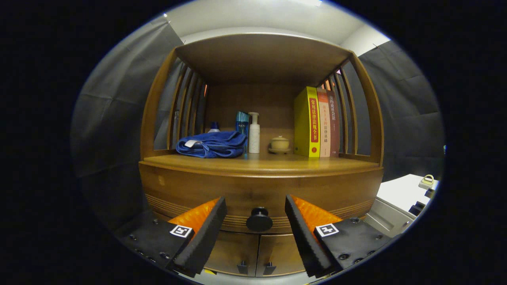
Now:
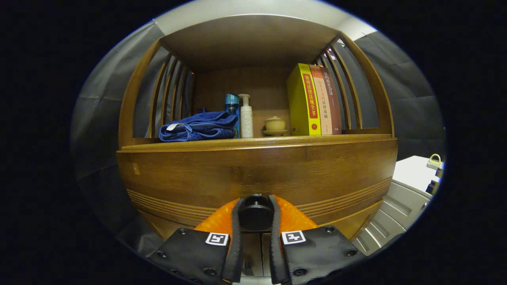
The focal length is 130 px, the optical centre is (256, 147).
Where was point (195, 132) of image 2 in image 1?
[212, 150]
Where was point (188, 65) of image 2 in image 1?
[203, 77]
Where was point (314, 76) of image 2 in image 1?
[320, 101]
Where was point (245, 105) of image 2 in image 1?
[254, 123]
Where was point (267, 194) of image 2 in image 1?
[268, 208]
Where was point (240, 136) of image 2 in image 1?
[247, 152]
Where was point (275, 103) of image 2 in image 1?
[281, 121]
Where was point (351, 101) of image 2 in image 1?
[350, 127]
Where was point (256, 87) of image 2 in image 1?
[266, 104]
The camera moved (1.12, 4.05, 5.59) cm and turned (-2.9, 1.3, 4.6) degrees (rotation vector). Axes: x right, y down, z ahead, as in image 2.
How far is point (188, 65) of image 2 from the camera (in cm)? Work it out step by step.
Same point in image 1: (203, 77)
Lens distortion: too large to triangulate
Depth by eye ≈ 39.0 cm
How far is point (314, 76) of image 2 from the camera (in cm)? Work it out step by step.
Same point in image 1: (320, 101)
Lens distortion: too large to triangulate
Depth by eye ≈ 33.2 cm
